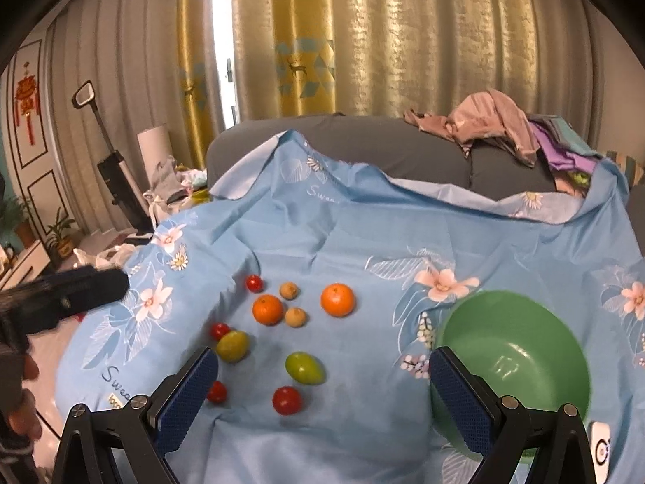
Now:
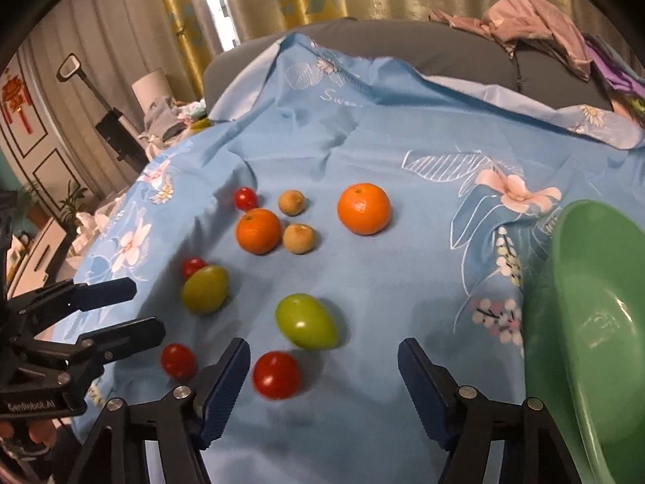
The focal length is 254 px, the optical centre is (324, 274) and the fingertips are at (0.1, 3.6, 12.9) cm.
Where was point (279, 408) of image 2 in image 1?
[290, 420]
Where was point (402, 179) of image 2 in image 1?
[364, 278]
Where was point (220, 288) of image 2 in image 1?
[242, 346]
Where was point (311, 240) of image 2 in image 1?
[304, 319]
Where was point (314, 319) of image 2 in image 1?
[309, 367]
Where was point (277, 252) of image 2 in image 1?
[280, 325]
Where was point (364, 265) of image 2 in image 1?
[337, 336]
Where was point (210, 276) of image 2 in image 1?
[236, 338]
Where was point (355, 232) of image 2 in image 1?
[331, 315]
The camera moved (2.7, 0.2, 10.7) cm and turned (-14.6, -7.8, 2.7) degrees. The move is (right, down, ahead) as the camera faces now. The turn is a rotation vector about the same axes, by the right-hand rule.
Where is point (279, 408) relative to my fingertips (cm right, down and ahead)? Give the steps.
Same point in image 1: (290, 420)
Lens distortion: too large to triangulate
Estimated depth ≈ 13.1 cm
Right of the camera ≈ -2.6 cm
Down from the camera ≈ 7.7 cm
From the fingertips = (right, down, depth) − fingertips = (-2.6, 7.7, 13.1) − (0.1, 3.6, 12.9) = (-2.7, 4.1, 0.2) cm
Would the fingertips close on that exact spot? no
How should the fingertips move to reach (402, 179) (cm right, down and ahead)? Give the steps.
Same point in image 1: (364, 278)
Lens distortion: too large to triangulate
Estimated depth ≈ 20.0 cm
Right of the camera ≈ 6.7 cm
Down from the camera ≈ -8.2 cm
From the fingertips = (right, down, depth) − fingertips = (6.7, -8.2, 20.0) − (0.1, 3.6, 12.9) = (6.6, -11.8, 7.1) cm
Would the fingertips close on that exact spot? no
